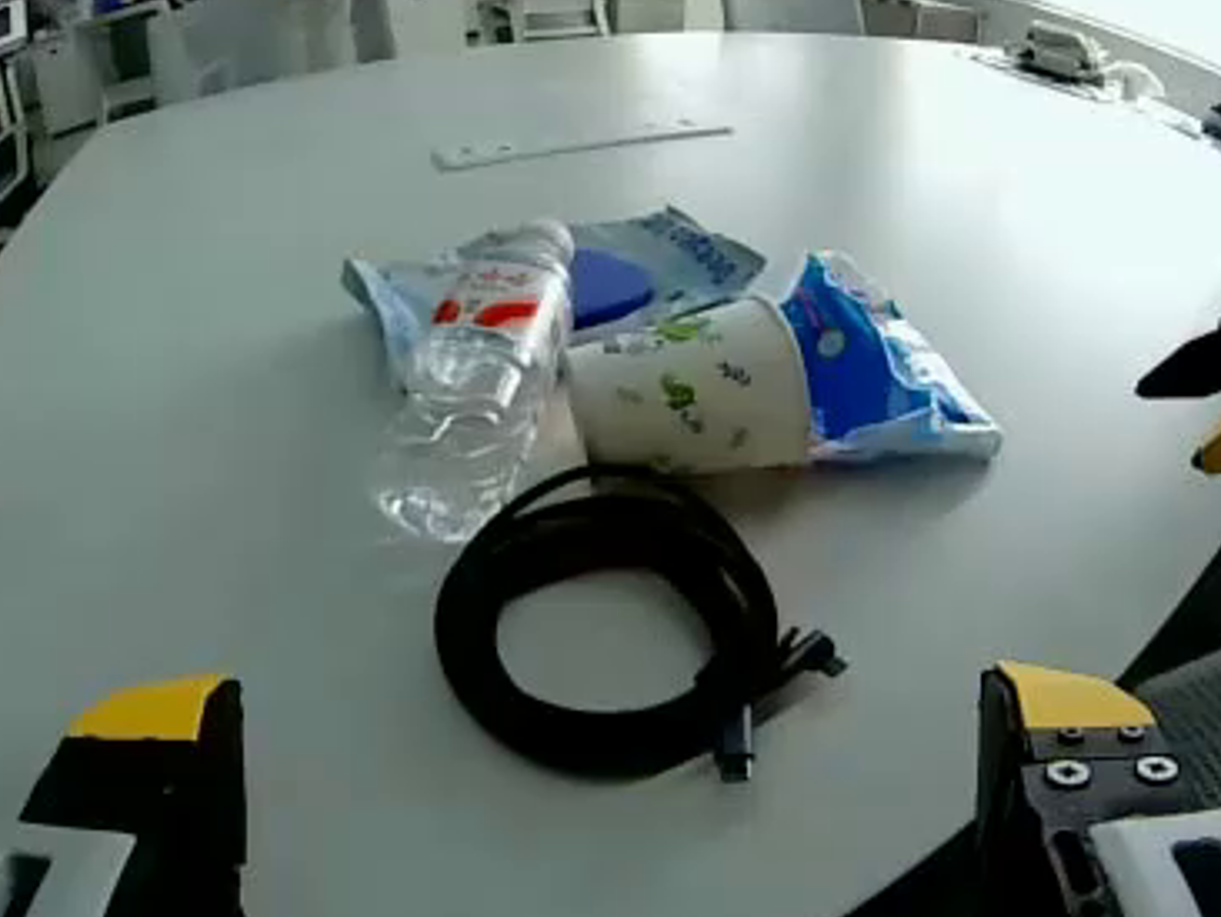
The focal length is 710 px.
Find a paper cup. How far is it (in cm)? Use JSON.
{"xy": [698, 395], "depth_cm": 24.7}
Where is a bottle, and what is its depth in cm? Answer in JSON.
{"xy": [482, 365], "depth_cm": 25.7}
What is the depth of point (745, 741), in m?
0.173
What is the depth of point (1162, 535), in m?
0.242
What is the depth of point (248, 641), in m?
0.209
